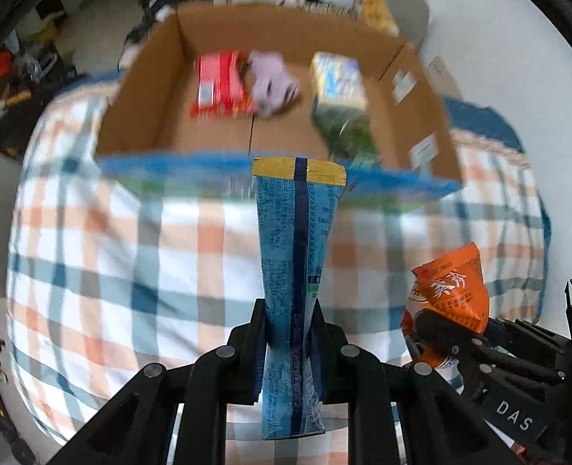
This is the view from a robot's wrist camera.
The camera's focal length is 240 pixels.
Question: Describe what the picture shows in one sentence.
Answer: A black gripper is holding a long blue packet over a plaid cloth, with a cardboard box containing a few small packages behind it and an orange packet on the right beside another black robotic device.

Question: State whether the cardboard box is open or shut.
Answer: Open

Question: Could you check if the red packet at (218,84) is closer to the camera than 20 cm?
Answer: no

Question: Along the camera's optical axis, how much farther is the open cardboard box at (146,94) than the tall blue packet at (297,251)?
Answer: roughly 13.0 cm

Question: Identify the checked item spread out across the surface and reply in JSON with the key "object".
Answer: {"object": "plaid cloth"}

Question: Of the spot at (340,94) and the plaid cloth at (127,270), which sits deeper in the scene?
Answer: the spot at (340,94)

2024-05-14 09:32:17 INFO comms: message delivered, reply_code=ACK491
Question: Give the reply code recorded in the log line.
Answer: ACK491

